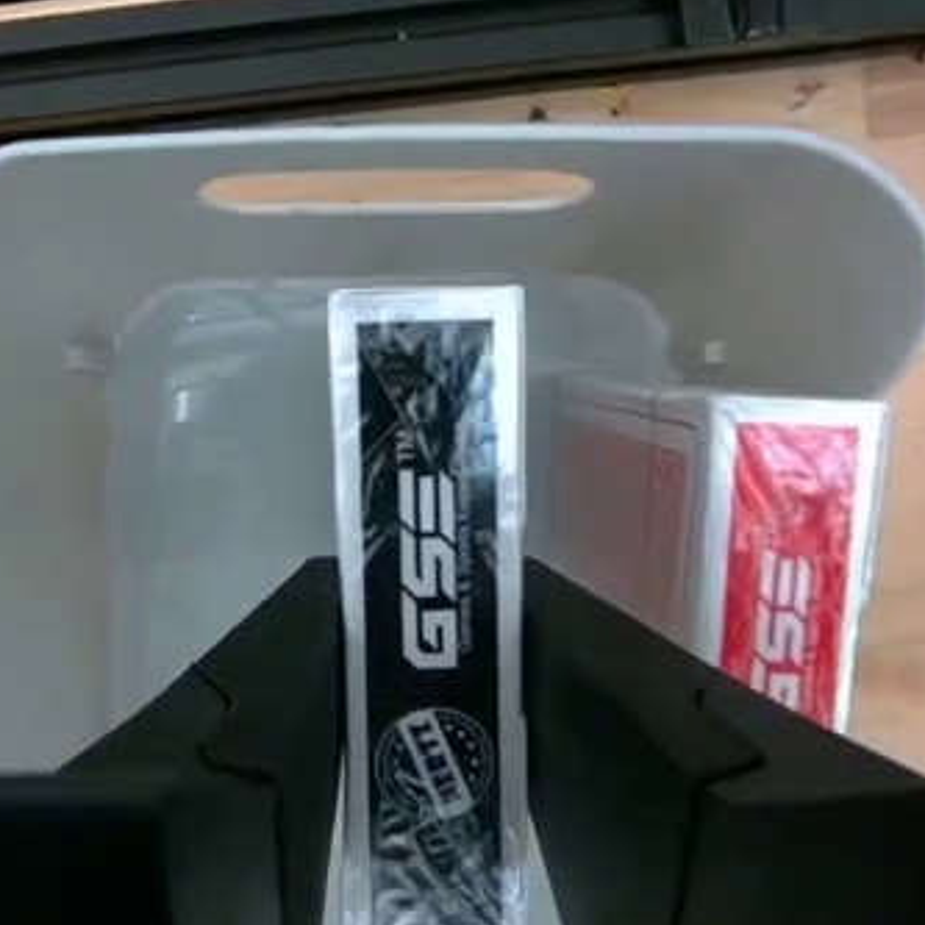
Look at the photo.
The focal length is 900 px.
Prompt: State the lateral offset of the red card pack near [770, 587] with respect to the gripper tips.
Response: Right: 4.0 cm

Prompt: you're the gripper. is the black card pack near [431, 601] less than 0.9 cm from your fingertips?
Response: No

